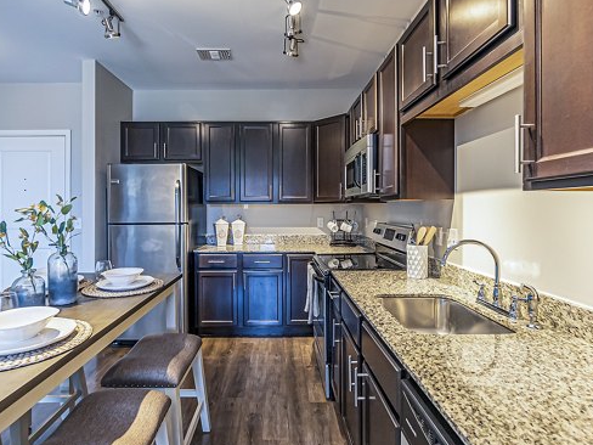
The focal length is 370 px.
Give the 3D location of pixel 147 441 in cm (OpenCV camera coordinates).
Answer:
(-46, 68, 112)

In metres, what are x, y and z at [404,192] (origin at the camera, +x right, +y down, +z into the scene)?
(0.62, -0.17, 2.16)

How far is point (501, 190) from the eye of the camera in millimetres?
1744

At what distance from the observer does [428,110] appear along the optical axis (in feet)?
6.05

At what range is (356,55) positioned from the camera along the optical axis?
3.30 m

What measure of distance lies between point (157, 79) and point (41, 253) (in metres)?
2.23

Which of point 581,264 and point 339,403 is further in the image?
point 339,403

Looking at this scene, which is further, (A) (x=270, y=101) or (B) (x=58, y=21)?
(A) (x=270, y=101)

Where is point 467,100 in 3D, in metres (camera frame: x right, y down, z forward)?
(0.76, -0.55, 1.68)

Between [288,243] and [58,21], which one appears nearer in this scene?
[58,21]

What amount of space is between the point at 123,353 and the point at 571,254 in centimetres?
343

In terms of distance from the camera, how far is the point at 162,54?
3.17 meters

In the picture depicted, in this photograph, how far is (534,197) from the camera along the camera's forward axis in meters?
1.52

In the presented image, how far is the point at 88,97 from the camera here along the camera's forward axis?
3.29 m

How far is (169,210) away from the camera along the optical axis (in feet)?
11.3

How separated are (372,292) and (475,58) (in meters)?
1.10

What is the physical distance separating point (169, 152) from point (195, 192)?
58 centimetres

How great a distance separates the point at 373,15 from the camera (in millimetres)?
2605

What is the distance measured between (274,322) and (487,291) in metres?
2.39

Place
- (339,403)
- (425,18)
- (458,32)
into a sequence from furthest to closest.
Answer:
(339,403), (425,18), (458,32)

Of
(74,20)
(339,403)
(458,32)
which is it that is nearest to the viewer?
(458,32)

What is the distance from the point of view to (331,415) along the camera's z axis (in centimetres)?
236

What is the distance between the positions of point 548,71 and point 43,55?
3.83 meters
